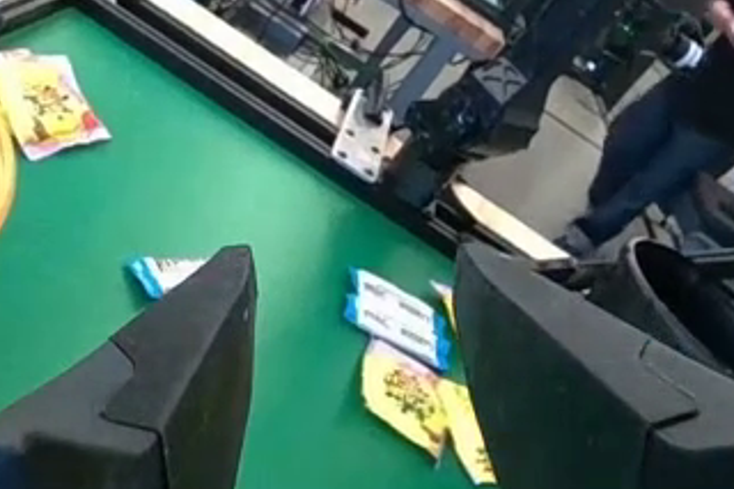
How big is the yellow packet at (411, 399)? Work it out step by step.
Physical size: about 6.8 cm
Edge pixels: (363, 365), (446, 423)
Size in pixels = sqrt((446 - 363)^2 + (423 - 365)^2) = 101 px
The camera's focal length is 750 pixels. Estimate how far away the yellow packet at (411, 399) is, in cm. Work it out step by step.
Depth = focal length * physical size / size in pixels = 750 * 6.8 / 101 = 50.5 cm
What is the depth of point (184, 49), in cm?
74.2
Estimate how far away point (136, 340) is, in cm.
7.4
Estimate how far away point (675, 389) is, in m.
0.064
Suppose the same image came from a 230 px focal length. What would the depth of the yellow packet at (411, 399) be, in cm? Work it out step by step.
Depth = focal length * physical size / size in pixels = 230 * 6.8 / 101 = 15.5 cm
